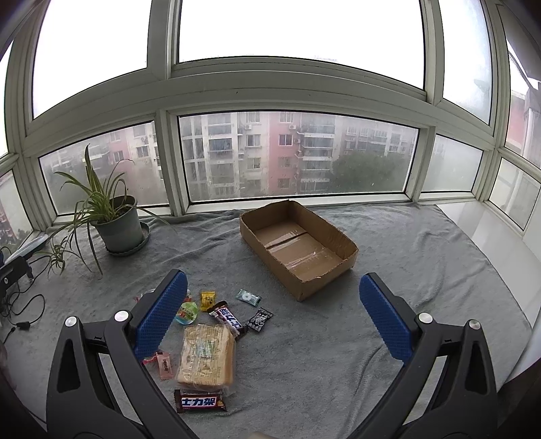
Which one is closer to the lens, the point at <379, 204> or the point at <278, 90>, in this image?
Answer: the point at <278, 90>
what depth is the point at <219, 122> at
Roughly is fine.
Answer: 0.53 m
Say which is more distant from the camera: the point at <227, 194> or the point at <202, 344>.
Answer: the point at <227, 194>
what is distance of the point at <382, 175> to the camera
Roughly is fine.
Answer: 0.70 m
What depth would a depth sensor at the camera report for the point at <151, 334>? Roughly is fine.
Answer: 0.07 m
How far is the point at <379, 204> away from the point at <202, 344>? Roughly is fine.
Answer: 0.71 m
